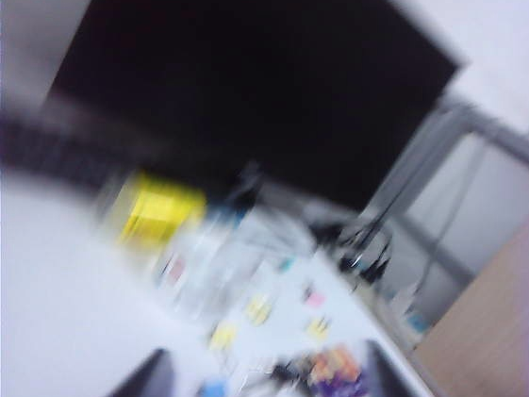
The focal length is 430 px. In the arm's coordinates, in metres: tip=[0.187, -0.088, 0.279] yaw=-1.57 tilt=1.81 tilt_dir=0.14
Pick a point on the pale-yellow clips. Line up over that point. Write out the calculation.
Pale-yellow clips: at (256, 309)
Spot straight below the gripper: below the picture
Error right in the picture ~ 0.061 m
Error up in the picture ~ 0.389 m
Picture right, in the arm's axes = (cos(yaw), sin(yaw)) = (cos(-1.57), sin(-1.57)) = (0.001, -1.000)
Picture up, in the arm's axes = (-sin(yaw), cos(yaw)) = (1.000, 0.001)
Move = error right * picture right + error up * picture up = 0.061 * (0.001, -1.000) + 0.389 * (1.000, 0.001) = (0.389, -0.061) m
Target = tip + move = (0.187, -0.088) + (0.389, -0.061) = (0.576, -0.149) m
Length of the move = sqrt(0.389**2 + (-0.061)**2) = 0.394 m
Lined up before moving (within 0.02 m)? 0.394 >= 0.02, so no
